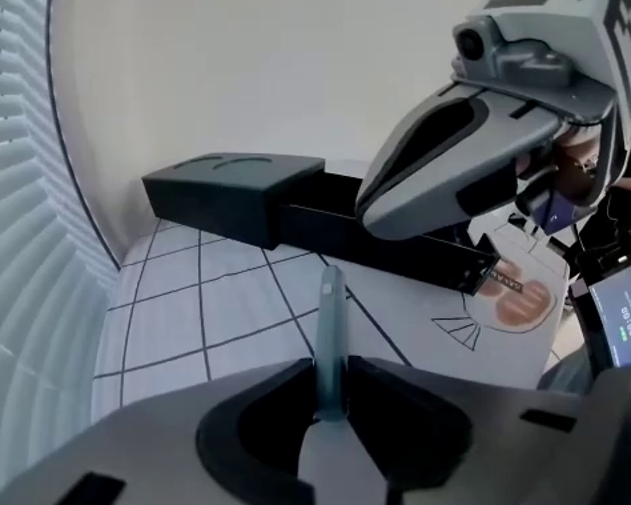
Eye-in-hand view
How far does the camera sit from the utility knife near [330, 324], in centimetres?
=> 11.6 centimetres.
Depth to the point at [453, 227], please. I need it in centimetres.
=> 23.7 centimetres.
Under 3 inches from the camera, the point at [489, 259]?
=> No.
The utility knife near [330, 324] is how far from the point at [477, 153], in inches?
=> 4.5 inches.
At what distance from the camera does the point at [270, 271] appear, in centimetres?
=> 18.4 centimetres.
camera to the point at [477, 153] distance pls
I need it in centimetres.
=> 6.2 centimetres.
